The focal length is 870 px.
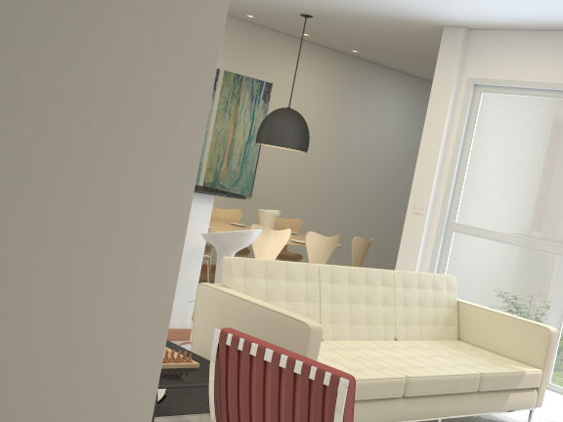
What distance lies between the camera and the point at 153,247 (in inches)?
78.6

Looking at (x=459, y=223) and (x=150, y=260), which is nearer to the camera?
(x=150, y=260)

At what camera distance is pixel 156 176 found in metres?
1.97

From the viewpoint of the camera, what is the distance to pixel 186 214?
2044 millimetres

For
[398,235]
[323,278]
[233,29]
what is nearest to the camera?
[323,278]

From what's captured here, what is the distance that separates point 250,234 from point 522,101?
3.36 m

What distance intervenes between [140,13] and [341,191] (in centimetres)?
1069

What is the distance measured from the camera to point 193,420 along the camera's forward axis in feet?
16.1

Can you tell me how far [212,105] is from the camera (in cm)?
1060

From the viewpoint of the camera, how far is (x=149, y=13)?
188cm

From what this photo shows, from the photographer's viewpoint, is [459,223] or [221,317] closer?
[221,317]

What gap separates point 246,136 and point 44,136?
30.6 ft

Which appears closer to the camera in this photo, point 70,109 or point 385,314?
point 70,109

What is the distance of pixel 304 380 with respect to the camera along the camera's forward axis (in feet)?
10.8

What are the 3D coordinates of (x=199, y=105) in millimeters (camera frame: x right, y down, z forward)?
(-192, -246, 2019)

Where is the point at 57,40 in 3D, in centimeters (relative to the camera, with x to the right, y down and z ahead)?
(-46, -35, 174)

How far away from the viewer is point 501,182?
27.5 feet

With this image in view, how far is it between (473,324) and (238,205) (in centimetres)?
504

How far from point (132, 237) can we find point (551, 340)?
16.1 ft

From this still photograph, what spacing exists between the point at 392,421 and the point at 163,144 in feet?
11.7

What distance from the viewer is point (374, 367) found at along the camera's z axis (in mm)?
5227

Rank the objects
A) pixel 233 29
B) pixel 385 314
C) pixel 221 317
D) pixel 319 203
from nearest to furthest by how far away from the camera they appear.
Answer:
pixel 221 317, pixel 385 314, pixel 233 29, pixel 319 203

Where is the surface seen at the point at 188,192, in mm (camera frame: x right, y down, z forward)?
(-221, -43, 2039)
